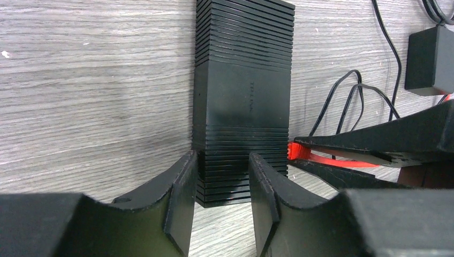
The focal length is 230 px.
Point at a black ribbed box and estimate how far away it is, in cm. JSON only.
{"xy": [243, 28], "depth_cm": 14.7}
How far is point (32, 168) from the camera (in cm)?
12.1
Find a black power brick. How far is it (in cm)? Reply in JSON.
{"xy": [429, 77], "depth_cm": 25.9}
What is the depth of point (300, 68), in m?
0.20
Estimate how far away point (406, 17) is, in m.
0.28
